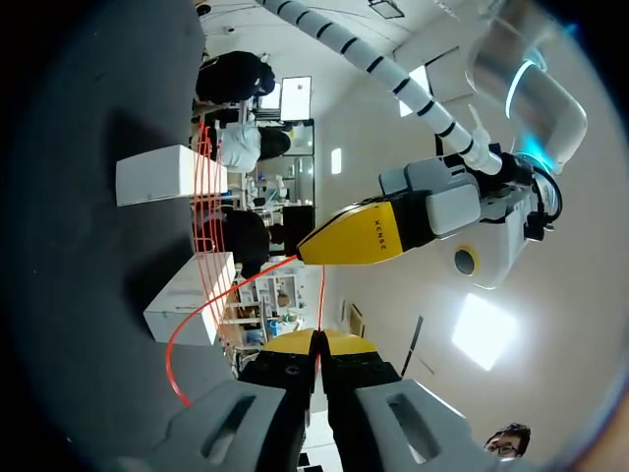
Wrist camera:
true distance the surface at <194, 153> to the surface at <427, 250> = 8 feet
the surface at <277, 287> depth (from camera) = 16 feet
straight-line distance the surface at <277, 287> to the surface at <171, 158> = 16 feet
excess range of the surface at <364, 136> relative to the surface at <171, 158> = 11 feet
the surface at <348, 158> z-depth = 14 feet
